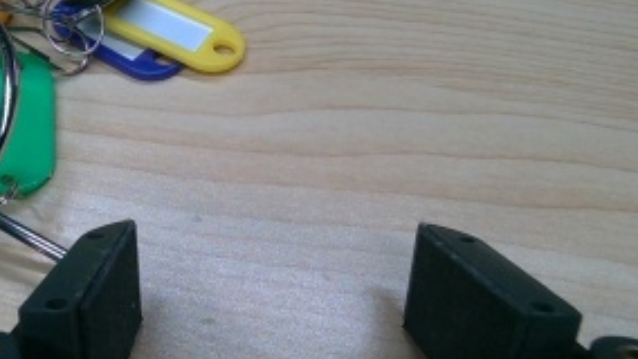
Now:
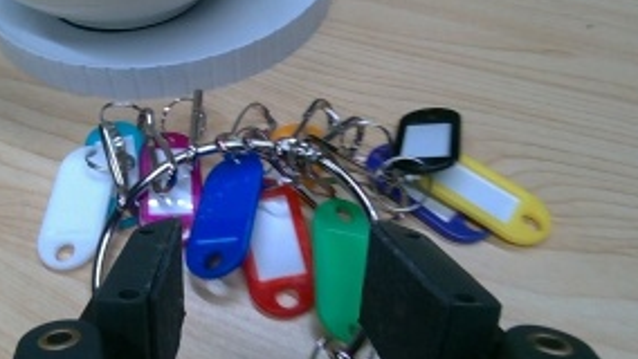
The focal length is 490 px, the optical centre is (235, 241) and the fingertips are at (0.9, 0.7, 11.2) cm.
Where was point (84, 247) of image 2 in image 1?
out of view
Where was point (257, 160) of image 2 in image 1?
out of view
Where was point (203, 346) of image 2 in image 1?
out of view
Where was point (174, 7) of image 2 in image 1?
out of view
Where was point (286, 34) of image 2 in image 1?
out of view
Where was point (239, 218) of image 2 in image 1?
out of view
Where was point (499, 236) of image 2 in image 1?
[191, 68]
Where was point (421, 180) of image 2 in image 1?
[95, 15]
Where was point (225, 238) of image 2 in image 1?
out of view
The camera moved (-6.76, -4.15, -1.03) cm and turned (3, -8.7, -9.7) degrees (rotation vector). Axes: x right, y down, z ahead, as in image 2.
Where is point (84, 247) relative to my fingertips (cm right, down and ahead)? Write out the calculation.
In image 1: out of view, so can't triangulate
Depth by eye ~ 15.7 cm
Right of the camera = (x - centre x) * depth / focal length = (84 - 235) * 15.7 / 490 = -4.8 cm
Down from the camera = (y - centre y) * depth / focal length = (247 - 241) * 15.7 / 490 = 0.2 cm
From the fingertips = (right, down, depth) - fingertips = (-4.8, 0.2, 15.7) - (0.9, 0.7, 11.2) = (-5.7, -0.5, 4.5) cm
If I closed now, would that point be between the fingertips? no
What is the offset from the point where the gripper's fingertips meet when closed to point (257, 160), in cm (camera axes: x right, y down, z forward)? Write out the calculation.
In image 1: out of view, so can't triangulate
Depth by eye ~ 16.2 cm
Right of the camera = (x - centre x) * depth / focal length = (257 - 235) * 16.2 / 490 = 0.7 cm
Down from the camera = (y - centre y) * depth / focal length = (160 - 241) * 16.2 / 490 = -2.7 cm
From the fingertips = (right, down, depth) - fingertips = (0.7, -2.7, 16.2) - (0.9, 0.7, 11.2) = (-0.2, -3.4, 5.0) cm
If I closed now, would that point be between the fingertips? no
